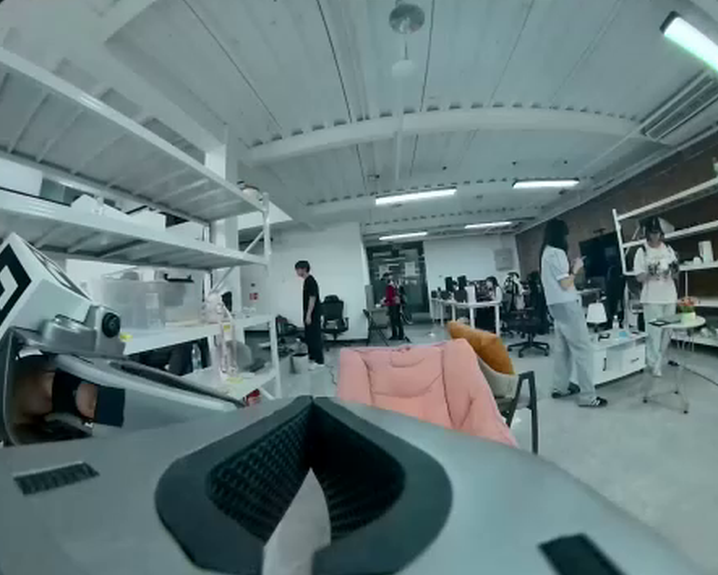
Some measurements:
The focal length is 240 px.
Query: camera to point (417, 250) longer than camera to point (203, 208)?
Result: Yep
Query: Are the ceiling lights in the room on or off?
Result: The ceiling lights are on.
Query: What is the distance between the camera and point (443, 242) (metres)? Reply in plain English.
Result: That's 5.34 metres.
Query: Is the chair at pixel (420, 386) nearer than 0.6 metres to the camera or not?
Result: Nope
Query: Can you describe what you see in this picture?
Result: A wide view of a bright workshop-like office shows several people standing around, a pink padded chair in front, white metal shelves on the left, and desks with office chairs further back.
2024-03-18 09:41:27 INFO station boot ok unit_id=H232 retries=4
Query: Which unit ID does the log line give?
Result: The unit ID in the log line is H232.
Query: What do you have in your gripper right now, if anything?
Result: I can't see anything held in my gripper.
